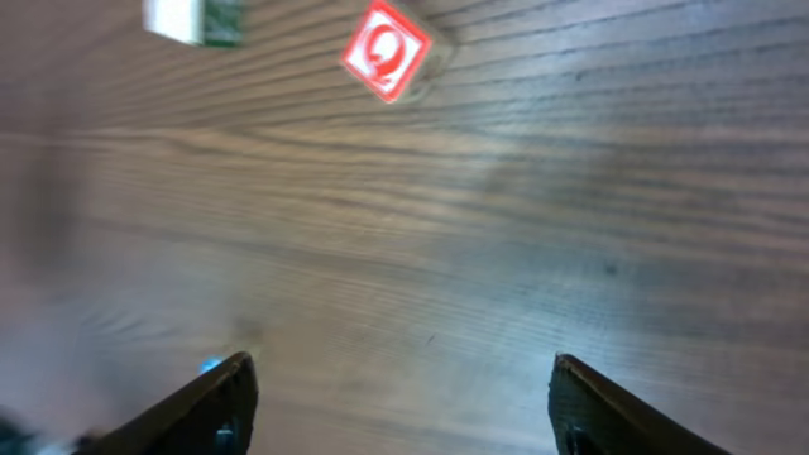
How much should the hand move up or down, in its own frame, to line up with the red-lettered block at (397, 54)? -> You'd move 65 millimeters up.
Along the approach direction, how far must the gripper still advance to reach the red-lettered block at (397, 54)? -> Estimated 99 millimeters.
